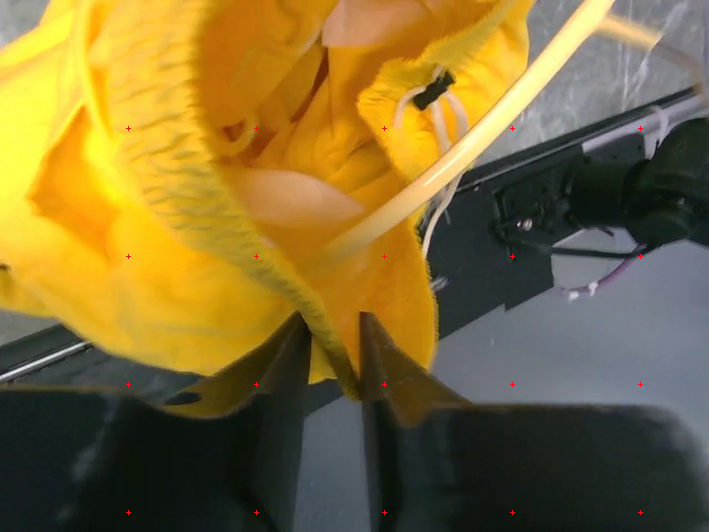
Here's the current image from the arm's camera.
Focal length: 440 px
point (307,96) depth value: 26 cm.
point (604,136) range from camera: 43 cm.
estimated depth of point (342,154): 27 cm.
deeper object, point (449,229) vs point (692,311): Point (692,311).
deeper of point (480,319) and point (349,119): Point (480,319).
